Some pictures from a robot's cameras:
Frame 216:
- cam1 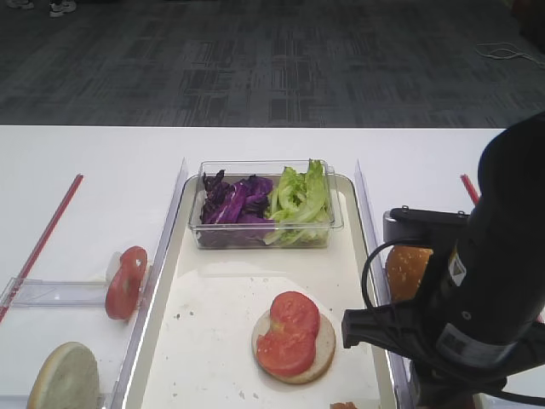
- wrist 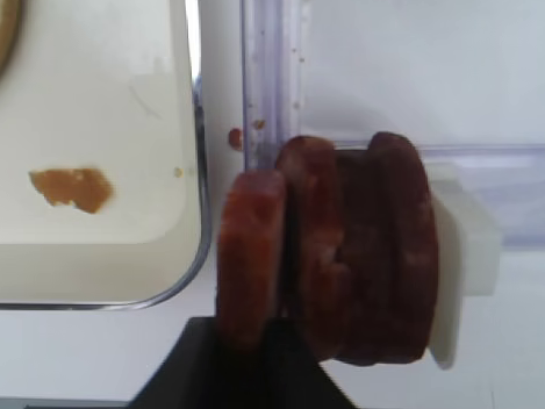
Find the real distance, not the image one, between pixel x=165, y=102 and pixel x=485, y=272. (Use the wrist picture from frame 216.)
about 10.0 cm
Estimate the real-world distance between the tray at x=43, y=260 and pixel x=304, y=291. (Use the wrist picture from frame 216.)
about 10.0 cm
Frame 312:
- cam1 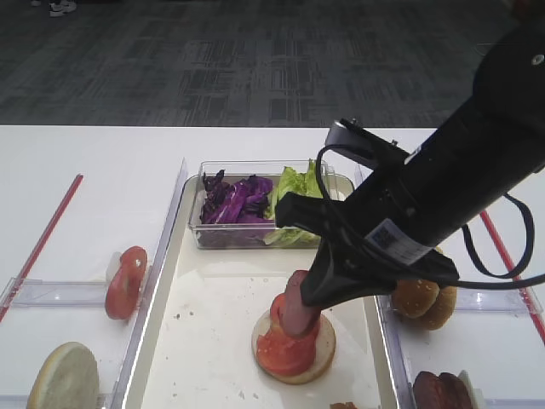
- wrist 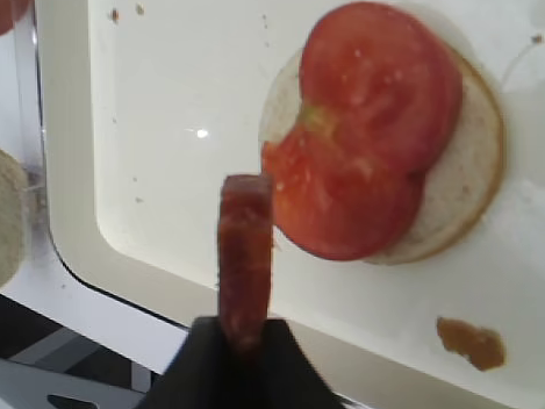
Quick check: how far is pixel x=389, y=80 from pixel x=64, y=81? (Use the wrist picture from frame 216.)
about 9.6 cm
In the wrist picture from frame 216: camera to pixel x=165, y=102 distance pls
about 17.0 cm
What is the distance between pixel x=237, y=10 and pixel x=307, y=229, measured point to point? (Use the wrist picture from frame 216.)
about 7.2 cm
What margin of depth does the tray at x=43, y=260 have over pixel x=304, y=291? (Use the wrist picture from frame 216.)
about 5.6 cm
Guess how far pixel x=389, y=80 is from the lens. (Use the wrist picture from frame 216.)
about 16.8 cm
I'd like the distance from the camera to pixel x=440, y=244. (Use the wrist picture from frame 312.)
about 20.3 cm
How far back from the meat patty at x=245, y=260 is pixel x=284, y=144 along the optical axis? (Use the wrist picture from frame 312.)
about 10.3 cm
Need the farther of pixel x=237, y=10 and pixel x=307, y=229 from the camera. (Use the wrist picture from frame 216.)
pixel x=237, y=10
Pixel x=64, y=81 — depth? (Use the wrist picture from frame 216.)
about 16.7 cm
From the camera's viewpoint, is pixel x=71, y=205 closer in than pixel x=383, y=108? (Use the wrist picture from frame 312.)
no
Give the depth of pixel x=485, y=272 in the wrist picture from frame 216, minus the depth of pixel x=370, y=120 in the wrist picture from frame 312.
-4.9 cm
